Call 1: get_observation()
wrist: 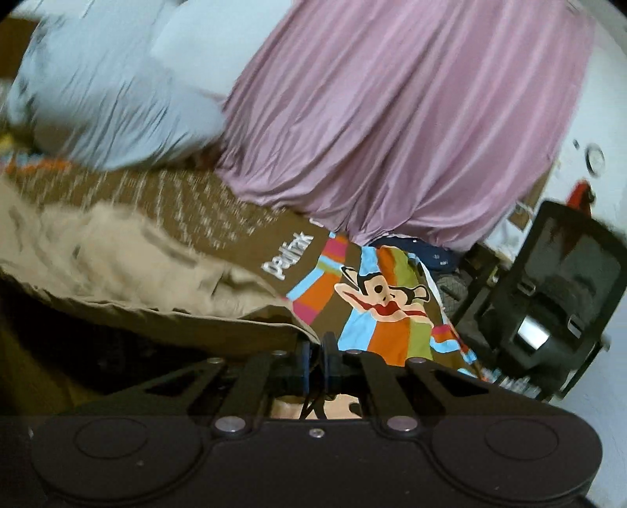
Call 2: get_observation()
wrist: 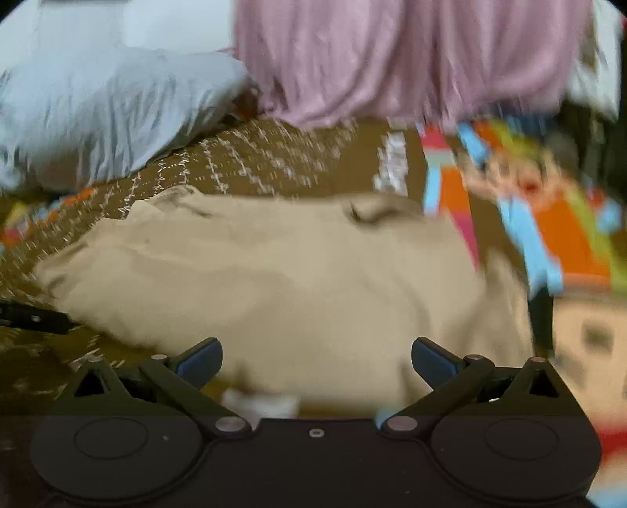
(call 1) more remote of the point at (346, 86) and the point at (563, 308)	the point at (346, 86)
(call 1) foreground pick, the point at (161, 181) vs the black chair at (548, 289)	the black chair at (548, 289)
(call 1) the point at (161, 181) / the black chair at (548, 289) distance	143 centimeters
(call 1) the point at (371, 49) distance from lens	115 centimeters
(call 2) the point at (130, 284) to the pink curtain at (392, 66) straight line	123 centimeters
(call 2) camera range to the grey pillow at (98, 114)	56 centimeters
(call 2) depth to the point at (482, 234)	41 centimeters
